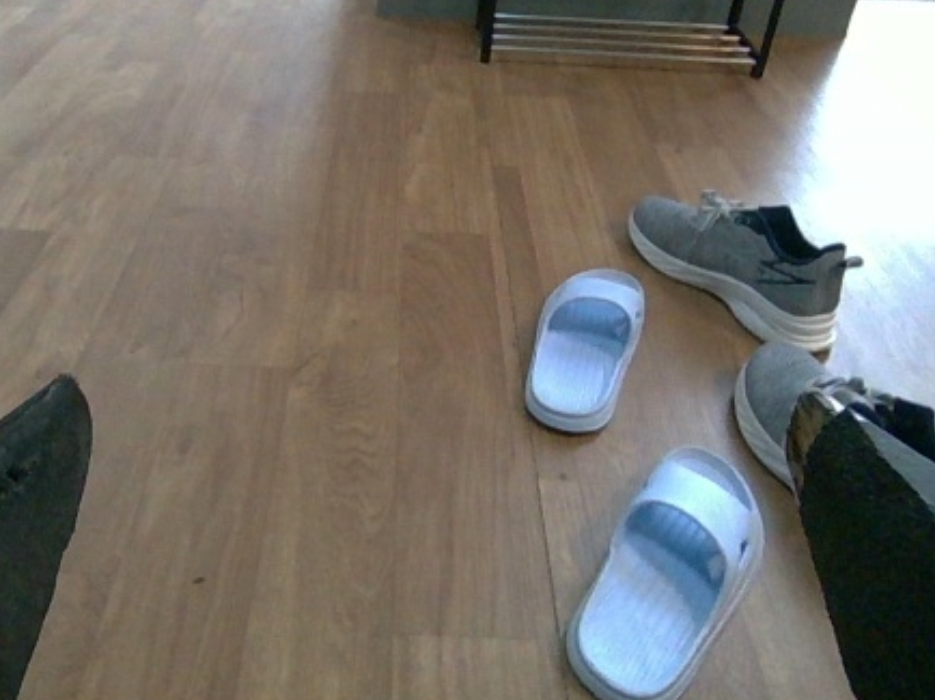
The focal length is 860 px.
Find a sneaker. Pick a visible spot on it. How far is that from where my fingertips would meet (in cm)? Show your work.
Where the fingertips would meet: at (429, 408), depth ≈ 10.2 cm
Sneaker: at (750, 257), depth ≈ 89.5 cm
Forward = object depth - fingertip depth = 89.5 - 10.2 = 79.3 cm
Right of the fingertips ≈ 40.5 cm
Down from the fingertips ≈ 1.0 cm
Straight-line distance = √(forward² + right² + down²) = √(79.3² + 40.5² + 1.0²) = 89.0 cm
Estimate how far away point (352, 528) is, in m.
0.668
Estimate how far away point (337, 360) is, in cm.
82.7
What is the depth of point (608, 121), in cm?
129.8
